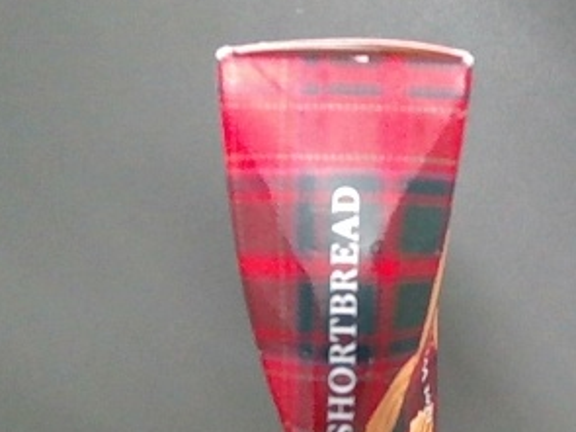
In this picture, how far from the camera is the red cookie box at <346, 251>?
11.4 centimetres
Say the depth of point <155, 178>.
50.7 centimetres
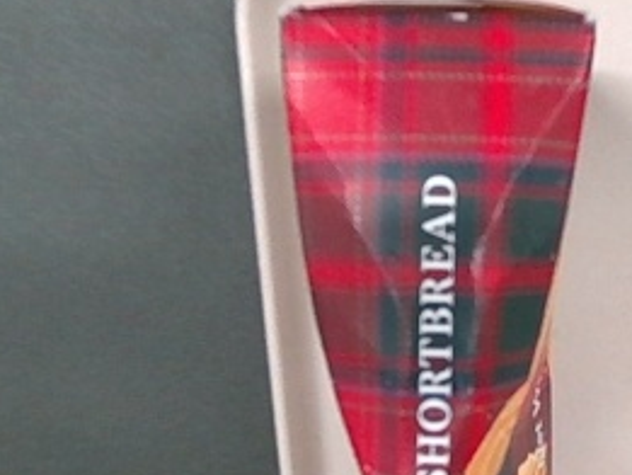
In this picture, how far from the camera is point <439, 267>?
11.8 centimetres
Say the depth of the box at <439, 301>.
11.8 centimetres
